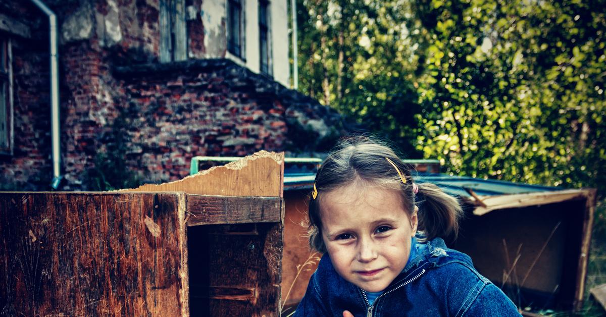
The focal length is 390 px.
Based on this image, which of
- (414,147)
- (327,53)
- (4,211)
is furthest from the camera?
(327,53)

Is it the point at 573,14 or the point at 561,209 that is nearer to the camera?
the point at 561,209

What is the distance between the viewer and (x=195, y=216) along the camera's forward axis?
49.9 inches

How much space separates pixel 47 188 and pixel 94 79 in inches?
62.0

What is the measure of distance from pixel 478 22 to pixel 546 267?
4017mm

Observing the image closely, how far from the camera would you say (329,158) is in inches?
66.6

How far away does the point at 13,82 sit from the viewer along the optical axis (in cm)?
518

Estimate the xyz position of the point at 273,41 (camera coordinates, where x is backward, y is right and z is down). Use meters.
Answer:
(-10.55, -0.80, -3.18)

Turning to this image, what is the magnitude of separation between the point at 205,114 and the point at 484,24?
4.44 meters

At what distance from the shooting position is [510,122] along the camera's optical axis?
19.5ft

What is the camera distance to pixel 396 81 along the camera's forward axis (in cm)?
765

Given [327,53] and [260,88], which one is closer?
[260,88]

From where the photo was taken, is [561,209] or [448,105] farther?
[448,105]

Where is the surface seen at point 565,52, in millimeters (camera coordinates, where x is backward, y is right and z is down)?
(-6062, 4087, -1648)

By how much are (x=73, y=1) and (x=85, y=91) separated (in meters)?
1.20

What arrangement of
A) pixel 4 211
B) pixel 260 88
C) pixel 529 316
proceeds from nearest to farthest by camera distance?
pixel 4 211 → pixel 529 316 → pixel 260 88

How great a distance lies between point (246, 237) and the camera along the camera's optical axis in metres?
1.71

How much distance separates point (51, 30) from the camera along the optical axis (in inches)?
203

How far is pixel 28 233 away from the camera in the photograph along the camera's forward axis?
50.8 inches

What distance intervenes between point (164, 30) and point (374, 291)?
20.1 feet

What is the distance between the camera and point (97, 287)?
1239 millimetres

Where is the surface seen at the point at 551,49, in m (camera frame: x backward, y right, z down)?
(-6.11, 3.90, -1.71)

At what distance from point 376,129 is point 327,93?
12332 millimetres
